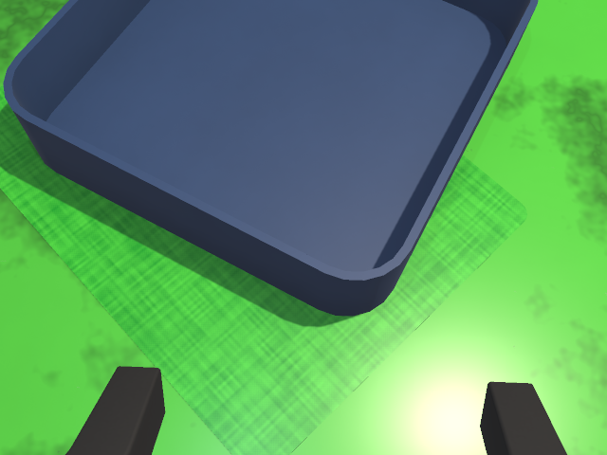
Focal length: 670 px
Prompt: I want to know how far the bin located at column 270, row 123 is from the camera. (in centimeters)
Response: 45.0 cm.

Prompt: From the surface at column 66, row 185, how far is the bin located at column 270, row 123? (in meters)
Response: My estimate is 0.138 m.

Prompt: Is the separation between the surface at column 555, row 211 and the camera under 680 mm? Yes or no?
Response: yes

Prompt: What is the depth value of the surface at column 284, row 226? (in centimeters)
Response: It's about 41.7 cm away.

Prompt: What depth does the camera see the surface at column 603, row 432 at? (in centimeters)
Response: Looks like 37.2 cm.

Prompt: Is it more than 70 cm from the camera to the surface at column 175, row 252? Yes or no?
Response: no

